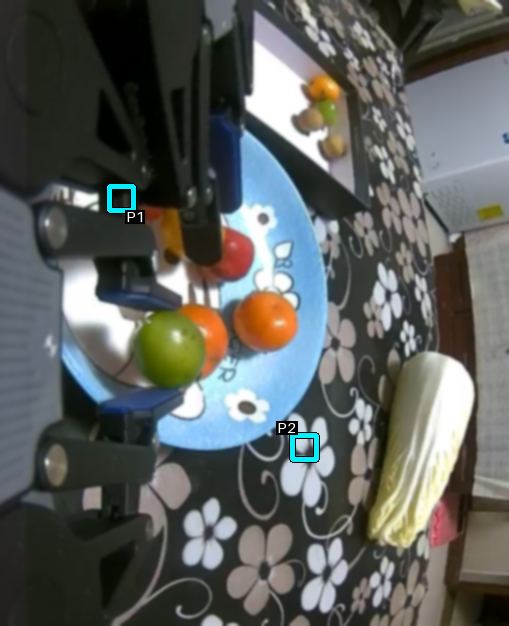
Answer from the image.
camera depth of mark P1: 87 mm
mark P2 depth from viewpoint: 300 mm
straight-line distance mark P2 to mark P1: 260 mm
